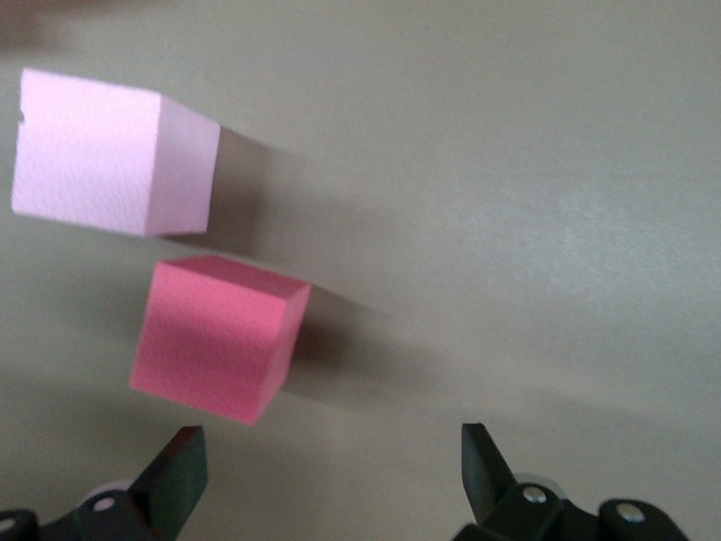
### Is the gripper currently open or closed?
The gripper is open, with its two jaws spread well apart.

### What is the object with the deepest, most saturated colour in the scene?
It is a deep pink cube-shaped block with a lightly textured surface.

### Measure how far the spot at [350, 312] and the pink block @ [114, 151] are from each other. Report lengths in inches.
5.4

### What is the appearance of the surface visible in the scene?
It is a plain, smooth greyish surface with a soft sheen.

